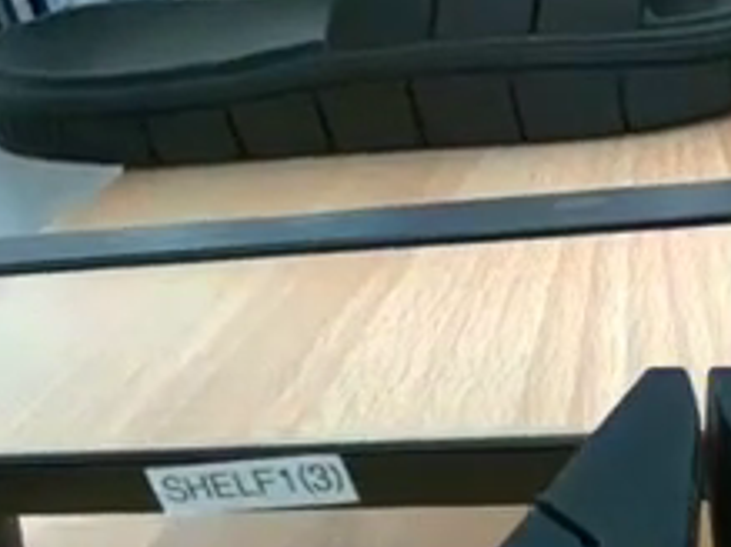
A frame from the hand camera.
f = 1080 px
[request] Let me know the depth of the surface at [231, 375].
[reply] 7.6 in
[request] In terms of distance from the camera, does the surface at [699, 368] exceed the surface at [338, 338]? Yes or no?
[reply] no
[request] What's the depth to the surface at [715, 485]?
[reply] 3.7 in
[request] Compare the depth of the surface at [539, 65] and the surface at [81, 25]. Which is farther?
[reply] the surface at [81, 25]
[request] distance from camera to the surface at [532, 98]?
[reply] 10.0 in
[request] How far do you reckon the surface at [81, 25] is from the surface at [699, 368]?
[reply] 9.9 in
